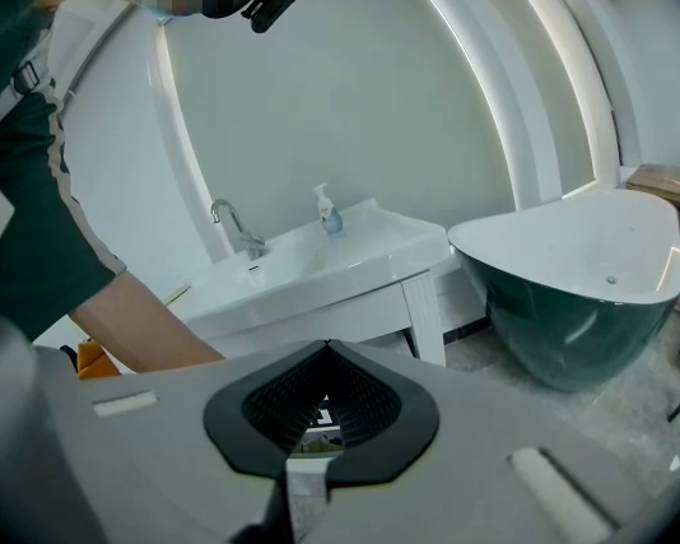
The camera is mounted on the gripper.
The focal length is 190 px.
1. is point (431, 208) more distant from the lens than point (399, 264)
Yes.
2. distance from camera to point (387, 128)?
70.3 cm.
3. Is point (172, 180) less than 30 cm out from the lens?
No.
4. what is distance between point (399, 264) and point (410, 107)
85.0 cm.
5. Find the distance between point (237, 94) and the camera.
62.4 cm.
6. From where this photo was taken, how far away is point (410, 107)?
66.1 cm.
